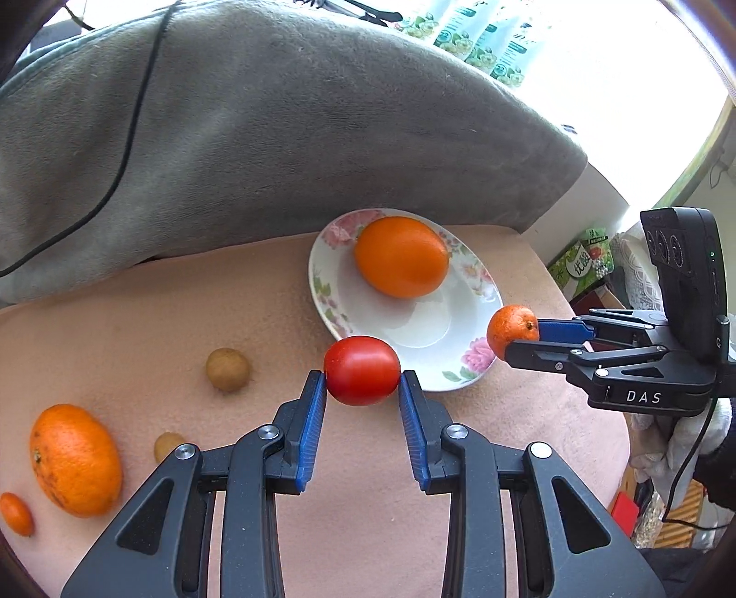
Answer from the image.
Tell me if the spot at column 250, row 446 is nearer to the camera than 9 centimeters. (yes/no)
Yes
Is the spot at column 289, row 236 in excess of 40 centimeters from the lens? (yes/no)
No
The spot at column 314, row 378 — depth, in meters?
0.109
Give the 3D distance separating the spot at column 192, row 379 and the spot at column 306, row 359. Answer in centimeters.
8.1
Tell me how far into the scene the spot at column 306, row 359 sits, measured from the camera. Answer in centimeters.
19.2
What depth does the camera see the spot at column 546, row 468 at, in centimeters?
5.4
